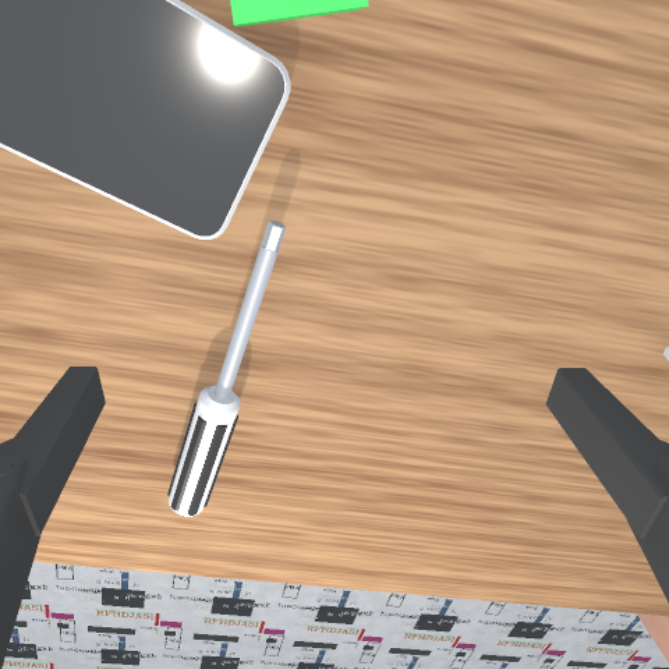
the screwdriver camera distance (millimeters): 226
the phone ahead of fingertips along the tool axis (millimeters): 89
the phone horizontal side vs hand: left
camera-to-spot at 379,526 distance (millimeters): 294
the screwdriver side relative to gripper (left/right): left
